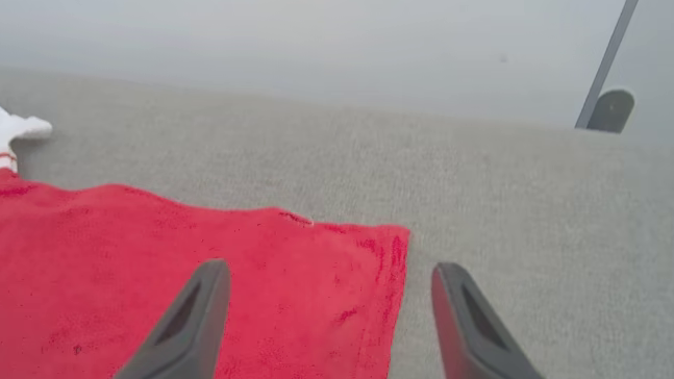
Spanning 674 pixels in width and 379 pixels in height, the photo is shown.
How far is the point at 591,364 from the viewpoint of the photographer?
26.3 centimetres

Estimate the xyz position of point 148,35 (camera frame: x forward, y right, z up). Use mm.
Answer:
(611, -228, 186)

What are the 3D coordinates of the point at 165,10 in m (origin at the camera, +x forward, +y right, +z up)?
(0.586, -0.199, 0.207)

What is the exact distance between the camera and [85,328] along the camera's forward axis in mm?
266

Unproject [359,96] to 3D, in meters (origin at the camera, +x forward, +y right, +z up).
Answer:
(0.630, 0.028, 0.114)

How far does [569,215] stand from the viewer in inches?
13.51

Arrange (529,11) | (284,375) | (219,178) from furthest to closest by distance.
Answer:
(529,11) → (219,178) → (284,375)

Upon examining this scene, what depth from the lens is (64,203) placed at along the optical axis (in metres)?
0.33

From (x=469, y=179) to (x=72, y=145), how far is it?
295 mm

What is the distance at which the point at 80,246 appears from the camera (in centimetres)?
30.4

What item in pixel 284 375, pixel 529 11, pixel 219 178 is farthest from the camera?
pixel 529 11

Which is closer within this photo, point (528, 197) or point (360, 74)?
point (528, 197)

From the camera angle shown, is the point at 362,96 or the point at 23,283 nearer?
the point at 23,283

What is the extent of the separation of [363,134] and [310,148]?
0.05m

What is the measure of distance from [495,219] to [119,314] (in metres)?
0.23

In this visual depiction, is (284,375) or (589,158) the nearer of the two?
(284,375)

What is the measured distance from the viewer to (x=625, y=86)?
2.090 feet

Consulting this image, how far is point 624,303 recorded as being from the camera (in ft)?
0.96

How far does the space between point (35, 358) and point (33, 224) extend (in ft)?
0.32

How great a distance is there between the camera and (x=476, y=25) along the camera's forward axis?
21.80 inches

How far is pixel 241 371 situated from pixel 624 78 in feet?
1.95

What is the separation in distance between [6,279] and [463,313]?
289 millimetres

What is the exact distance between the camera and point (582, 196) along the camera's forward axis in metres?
0.36
